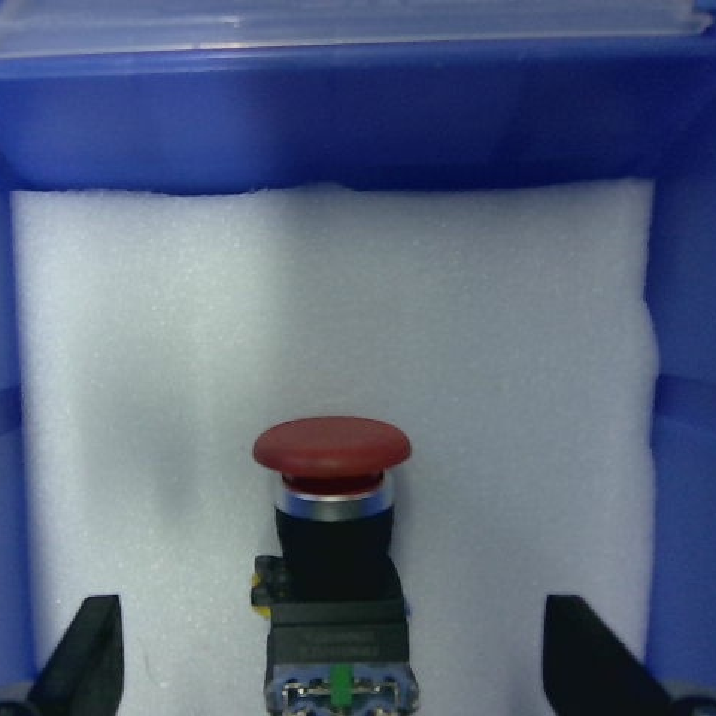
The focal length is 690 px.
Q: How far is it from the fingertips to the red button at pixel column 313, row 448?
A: 3.8cm
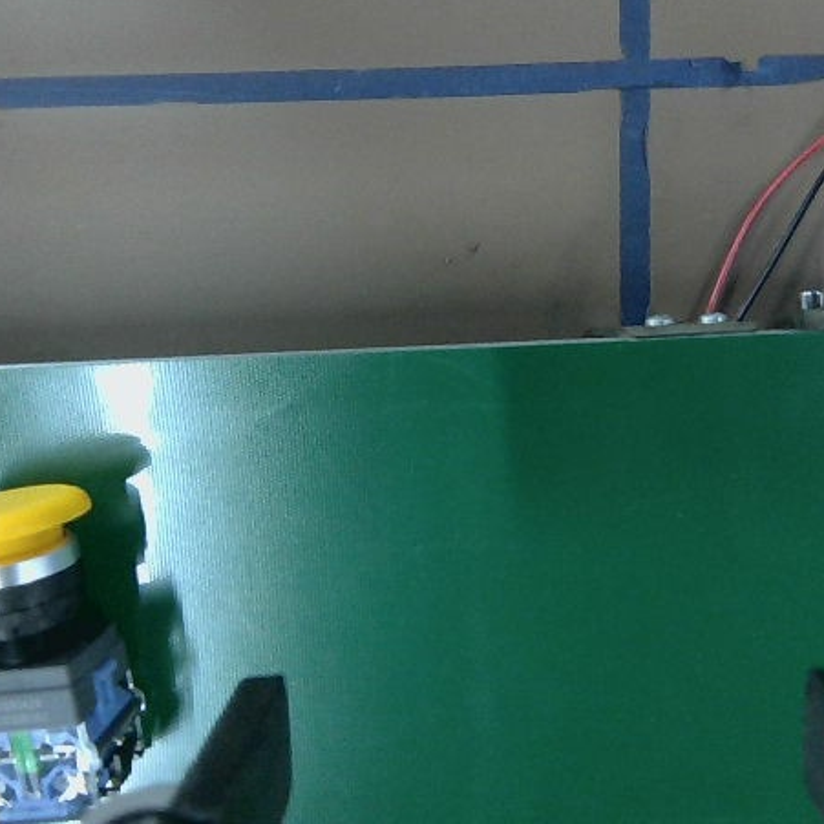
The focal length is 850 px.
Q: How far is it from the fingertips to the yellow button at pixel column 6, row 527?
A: 14.1cm
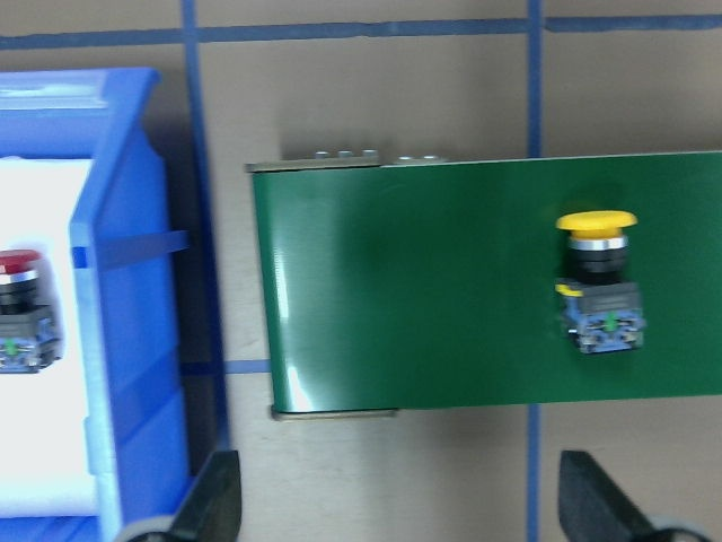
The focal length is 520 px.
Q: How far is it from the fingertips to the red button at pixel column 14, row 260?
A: 30.0cm
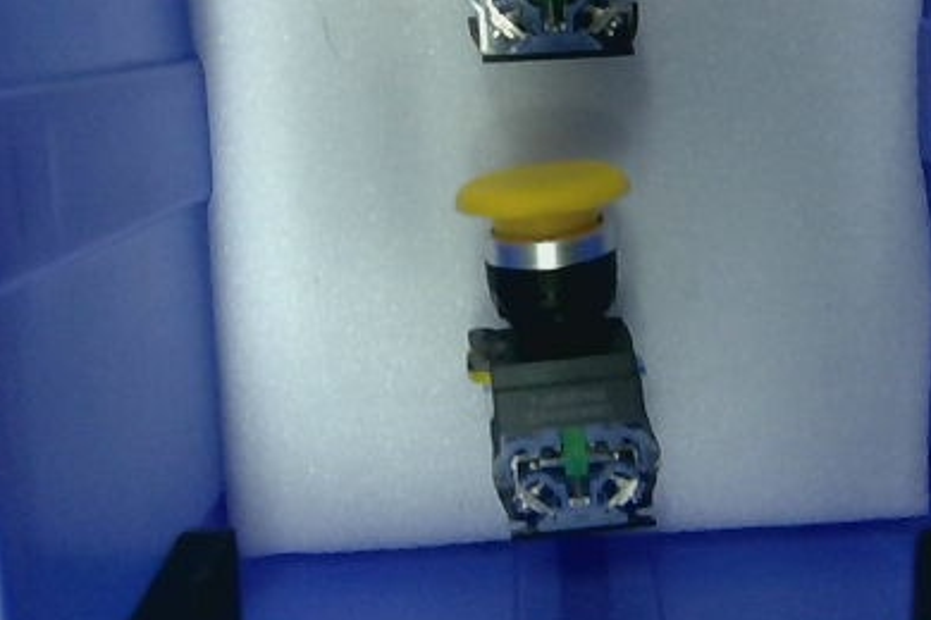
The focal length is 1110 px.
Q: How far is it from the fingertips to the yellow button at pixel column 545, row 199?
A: 8.7cm
